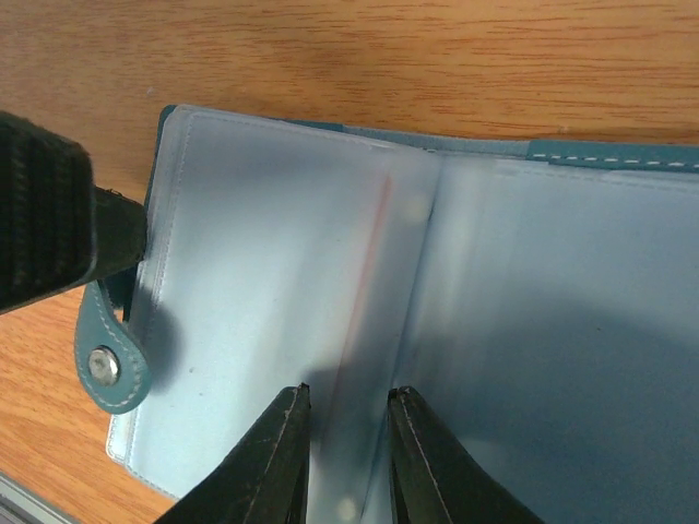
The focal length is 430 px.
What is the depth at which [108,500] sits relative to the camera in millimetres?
136

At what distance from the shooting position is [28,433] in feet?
0.495

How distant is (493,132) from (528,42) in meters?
0.020

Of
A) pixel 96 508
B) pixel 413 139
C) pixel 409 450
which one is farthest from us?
pixel 96 508

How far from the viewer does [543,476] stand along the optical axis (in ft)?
0.271

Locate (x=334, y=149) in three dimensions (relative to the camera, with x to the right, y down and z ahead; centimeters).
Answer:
(-0.2, -2.3, 9.1)

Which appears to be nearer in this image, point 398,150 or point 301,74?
point 398,150

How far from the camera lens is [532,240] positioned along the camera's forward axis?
8.3 cm

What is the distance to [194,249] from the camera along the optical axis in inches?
4.05

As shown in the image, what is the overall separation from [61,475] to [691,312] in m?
0.183

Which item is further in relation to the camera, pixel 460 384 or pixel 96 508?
pixel 96 508

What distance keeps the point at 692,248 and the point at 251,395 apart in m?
0.092

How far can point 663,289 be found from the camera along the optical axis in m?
0.075

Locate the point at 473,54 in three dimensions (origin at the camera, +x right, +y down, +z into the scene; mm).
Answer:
(28, -45, 93)

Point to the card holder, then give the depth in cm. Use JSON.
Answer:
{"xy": [240, 251], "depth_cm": 9.9}

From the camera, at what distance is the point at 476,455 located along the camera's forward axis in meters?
0.087

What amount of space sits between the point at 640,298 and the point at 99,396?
0.394ft

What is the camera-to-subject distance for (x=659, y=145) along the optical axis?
2.97 inches
